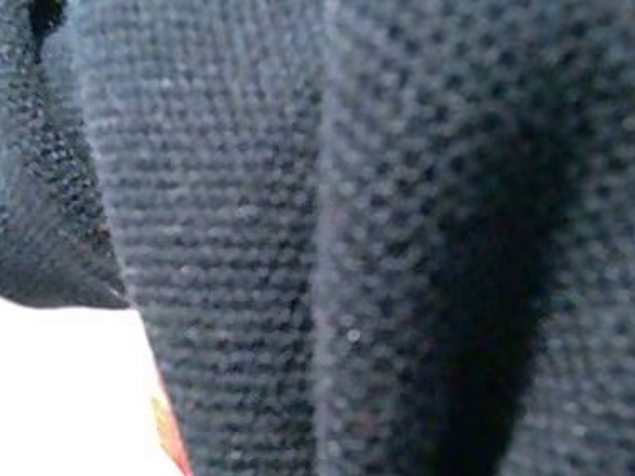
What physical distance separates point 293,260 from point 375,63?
0.02 m

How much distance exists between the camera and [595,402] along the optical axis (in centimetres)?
6.0

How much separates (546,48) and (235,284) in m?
0.03

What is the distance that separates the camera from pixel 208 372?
0.06 meters

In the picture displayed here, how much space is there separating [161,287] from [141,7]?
0.081ft

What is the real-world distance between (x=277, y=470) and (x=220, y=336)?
0.045 ft

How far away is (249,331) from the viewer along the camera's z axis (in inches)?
2.40

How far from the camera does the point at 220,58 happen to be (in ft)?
0.21

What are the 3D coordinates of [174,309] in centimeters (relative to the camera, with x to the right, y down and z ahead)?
(-1.3, 0.6, 6.1)

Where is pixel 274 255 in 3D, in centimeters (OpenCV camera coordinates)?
(-0.4, 0.2, 6.2)

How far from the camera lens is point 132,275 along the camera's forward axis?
0.201 feet

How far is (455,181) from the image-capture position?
60 mm

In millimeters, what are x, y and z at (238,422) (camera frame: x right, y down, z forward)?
(-7, 17, 62)

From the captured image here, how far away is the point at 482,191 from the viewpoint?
2.40 inches

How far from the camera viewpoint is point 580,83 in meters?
0.06

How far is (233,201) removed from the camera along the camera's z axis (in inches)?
2.43
